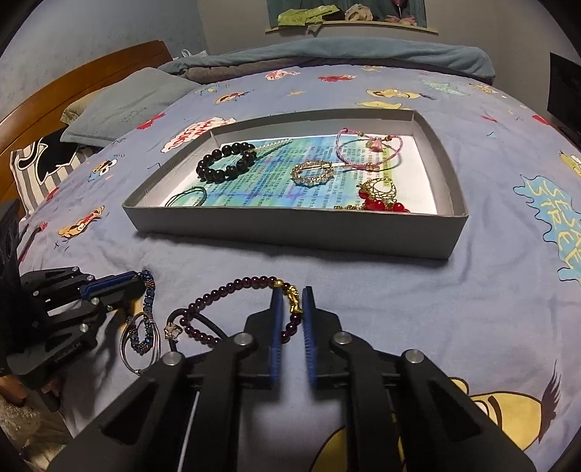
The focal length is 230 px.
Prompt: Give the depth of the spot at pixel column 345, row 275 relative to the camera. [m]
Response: 0.125

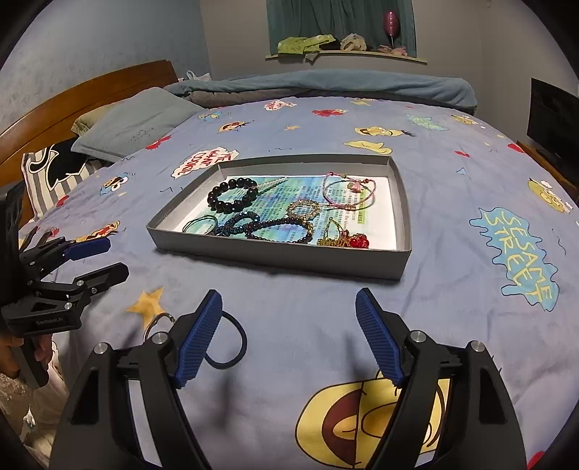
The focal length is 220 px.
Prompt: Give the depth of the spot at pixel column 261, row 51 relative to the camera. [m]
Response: 1.673

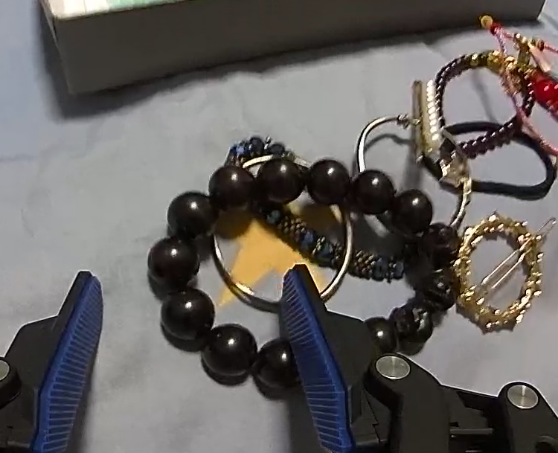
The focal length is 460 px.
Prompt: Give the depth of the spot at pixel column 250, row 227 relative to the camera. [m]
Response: 0.145

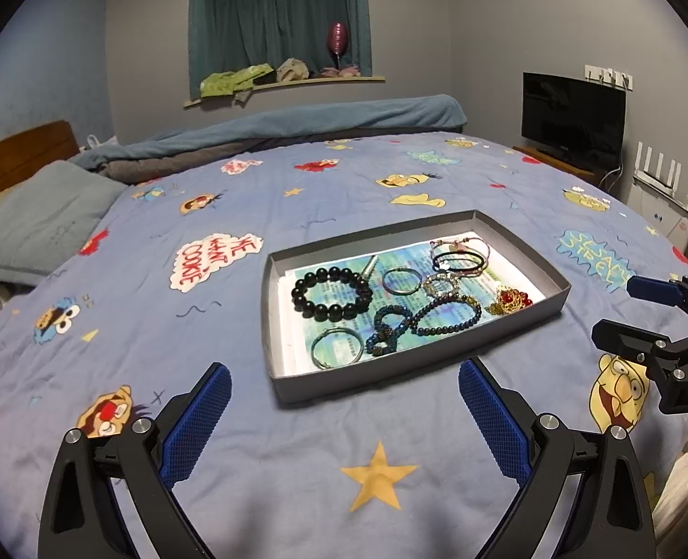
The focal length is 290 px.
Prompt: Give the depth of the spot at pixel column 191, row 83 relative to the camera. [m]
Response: 1.569

